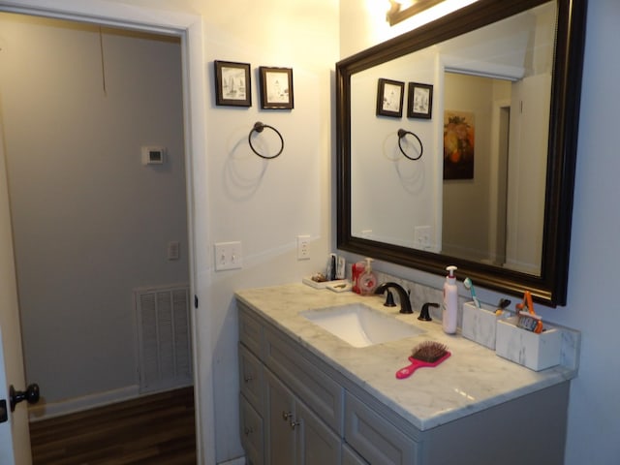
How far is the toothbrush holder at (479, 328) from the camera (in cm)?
142.8
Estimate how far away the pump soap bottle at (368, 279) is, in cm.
203.1
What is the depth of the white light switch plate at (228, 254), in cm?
209.0
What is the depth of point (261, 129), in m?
2.090
